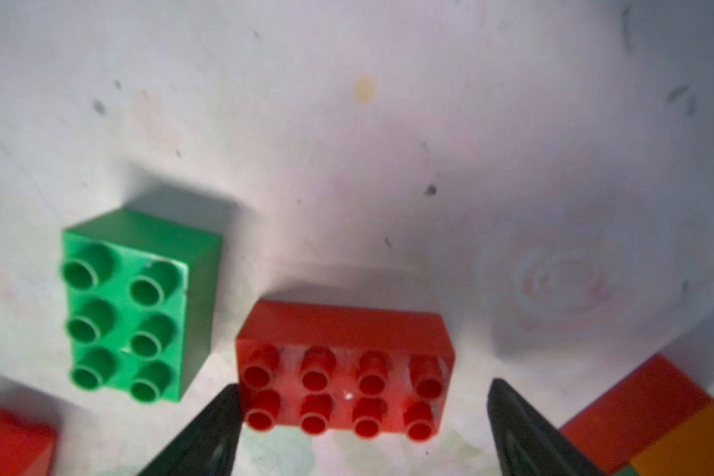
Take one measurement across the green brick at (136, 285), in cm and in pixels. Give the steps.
True span ≈ 5.2 cm
Edge pixels: (123, 392), (145, 213)
Span in pixels = sqrt((145 - 123)^2 + (392 - 213)^2) = 180 px
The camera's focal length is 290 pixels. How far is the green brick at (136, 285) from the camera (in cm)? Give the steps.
Distance = focal length * true span / span in pixels = 290 * 5.2 / 180 = 8.4 cm
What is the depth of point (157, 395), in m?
0.086
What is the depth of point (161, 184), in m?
0.089
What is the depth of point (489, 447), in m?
0.124
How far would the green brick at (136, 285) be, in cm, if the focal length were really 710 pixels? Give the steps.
Distance = focal length * true span / span in pixels = 710 * 5.2 / 180 = 20.5 cm
